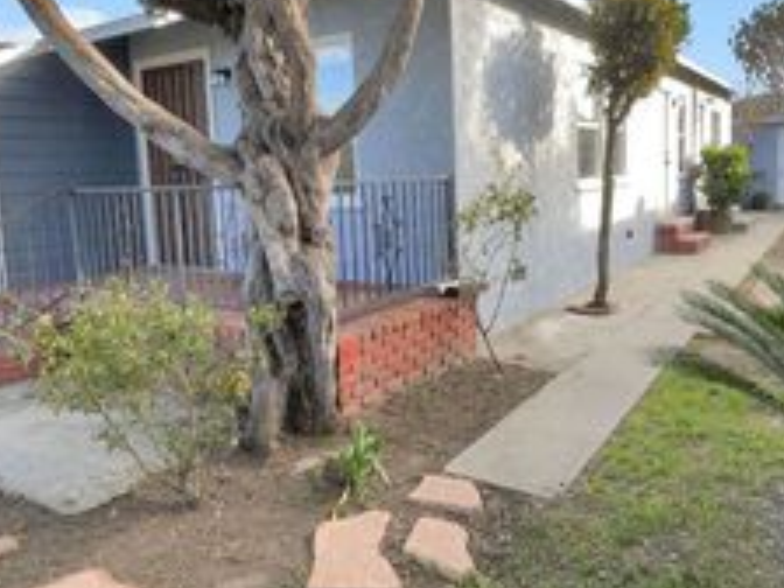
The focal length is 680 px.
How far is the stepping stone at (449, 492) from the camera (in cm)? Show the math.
Opposite edges: (411, 490), (482, 506)
Real size ~ 38.3 cm
Size in pixels = sqrt((482 - 411)**2 + (506 - 490)**2) = 73 px
Depth = focal length * real size / size in pixels = 680 * 38.3 / 73 = 356.8 cm
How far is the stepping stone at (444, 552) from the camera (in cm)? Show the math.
Opposite edges: (405, 538), (476, 570)
Real size ~ 34.9 cm
Size in pixels = sqrt((476 - 405)**2 + (570 - 538)**2) = 78 px
Depth = focal length * real size / size in pixels = 680 * 34.9 / 78 = 304.3 cm
